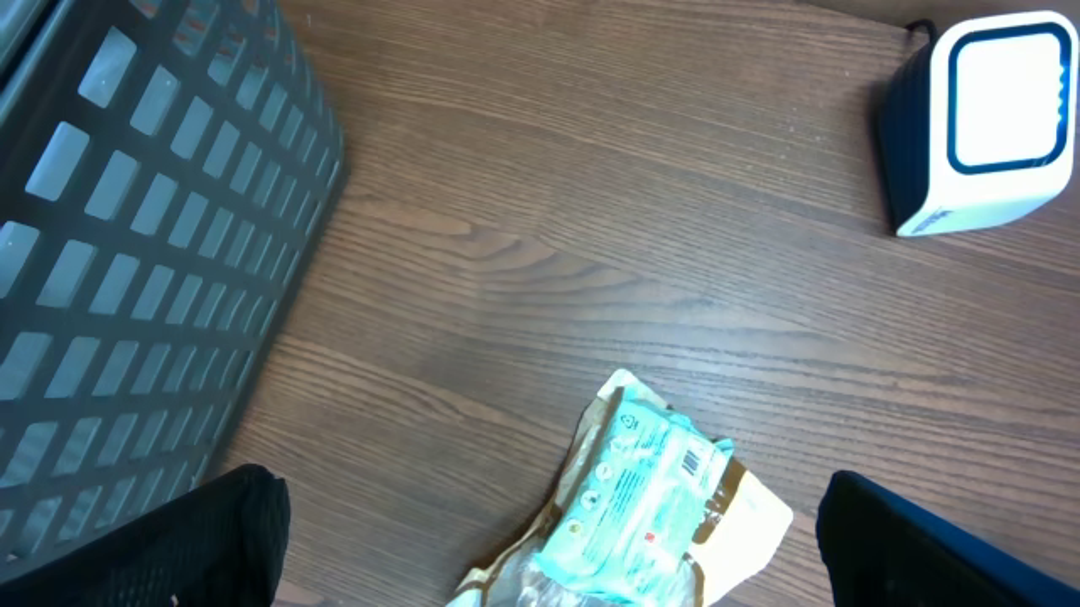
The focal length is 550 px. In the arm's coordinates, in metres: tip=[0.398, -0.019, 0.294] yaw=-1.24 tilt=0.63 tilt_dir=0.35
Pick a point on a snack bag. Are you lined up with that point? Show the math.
Snack bag: pixel (662, 523)
Spot straight below the gripper: (547, 426)
Offset right in the picture ≈ 0.071 m
Offset up in the picture ≈ -0.056 m
Picture right, in the arm's axes = (cos(yaw), sin(yaw)) = (cos(-1.24), sin(-1.24)) = (0.325, -0.946)
Picture up, in the arm's axes = (-sin(yaw), cos(yaw)) = (0.946, 0.325)
Move = offset right × picture right + offset up × picture up = 0.071 × (0.325, -0.946) + (-0.056) × (0.946, 0.325) = (-0.030, -0.085) m
New position = tip + move = (0.398, -0.019) + (-0.030, -0.085) = (0.368, -0.104) m
Length of the move = √((-0.030)² + (-0.085)²) = 0.090 m
Lined up (within 0.02 m)? 0.090 ≥ 0.02, so no
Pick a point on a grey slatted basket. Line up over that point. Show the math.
Grey slatted basket: pixel (174, 144)
Spot straight below the gripper: (547, 426)
Offset right in the picture ≈ -0.156 m
Offset up in the picture ≈ 0.121 m
Picture right, in the arm's axes = (cos(yaw), sin(yaw)) = (cos(-1.24), sin(-1.24)) = (0.325, -0.946)
Picture up, in the arm's axes = (-sin(yaw), cos(yaw)) = (0.946, 0.325)
Move = offset right × picture right + offset up × picture up = -0.156 × (0.325, -0.946) + 0.121 × (0.946, 0.325) = (0.064, 0.187) m
New position = tip + move = (0.398, -0.019) + (0.064, 0.187) = (0.462, 0.168) m
Length of the move = √(0.064² + 0.187²) = 0.198 m
Already lined up (within 0.02 m)? 0.198 ≥ 0.02, so no
